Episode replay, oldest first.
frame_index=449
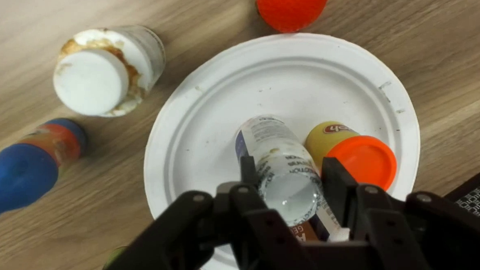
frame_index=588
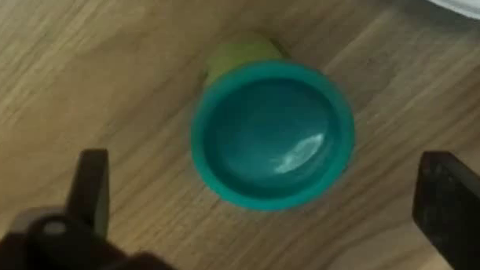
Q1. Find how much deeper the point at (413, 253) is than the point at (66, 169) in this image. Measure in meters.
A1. My estimate is 0.039 m.

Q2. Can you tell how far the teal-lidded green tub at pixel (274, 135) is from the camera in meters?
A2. Its depth is about 0.187 m.

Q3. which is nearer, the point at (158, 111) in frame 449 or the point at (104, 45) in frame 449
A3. The point at (104, 45) in frame 449 is nearer the lens.

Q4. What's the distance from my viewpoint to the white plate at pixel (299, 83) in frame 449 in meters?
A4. Looks like 0.228 m.

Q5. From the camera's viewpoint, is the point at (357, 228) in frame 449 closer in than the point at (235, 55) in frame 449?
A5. Yes

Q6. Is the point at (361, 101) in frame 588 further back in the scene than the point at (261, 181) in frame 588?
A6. Yes

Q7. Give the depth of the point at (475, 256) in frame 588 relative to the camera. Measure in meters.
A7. Depth: 0.143 m.

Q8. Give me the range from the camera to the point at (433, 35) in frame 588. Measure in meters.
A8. Close to 0.231 m.

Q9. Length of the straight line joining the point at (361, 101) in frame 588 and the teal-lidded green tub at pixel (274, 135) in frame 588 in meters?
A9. Best guess: 0.067 m.

